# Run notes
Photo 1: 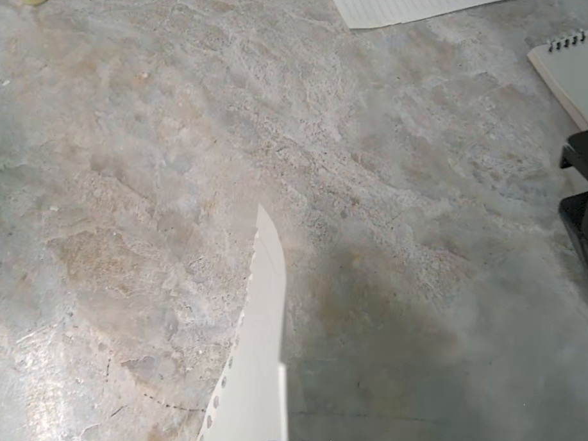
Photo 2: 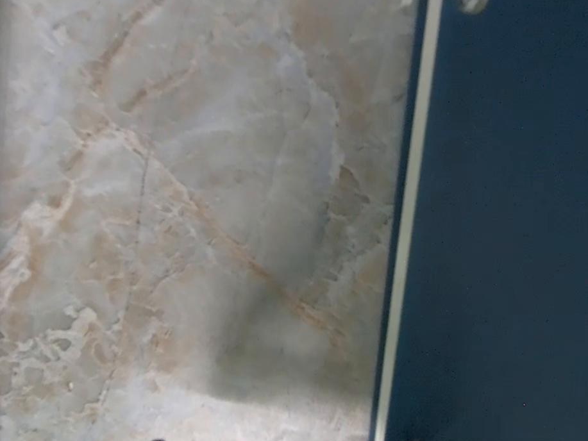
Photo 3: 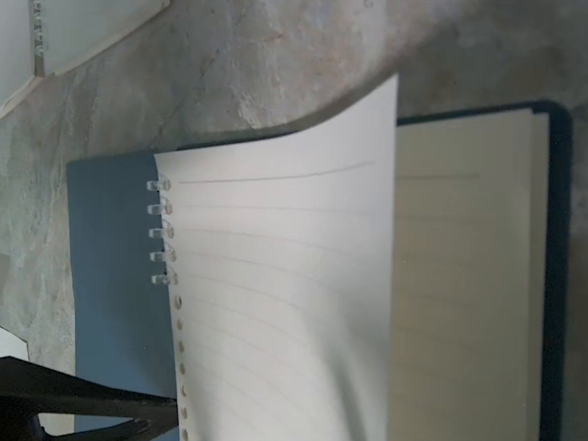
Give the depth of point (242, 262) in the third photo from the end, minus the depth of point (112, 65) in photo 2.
0.187m
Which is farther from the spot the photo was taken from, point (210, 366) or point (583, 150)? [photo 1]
Point (210, 366)
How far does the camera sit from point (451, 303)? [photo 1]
0.298m
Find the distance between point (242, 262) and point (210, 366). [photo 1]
0.066m
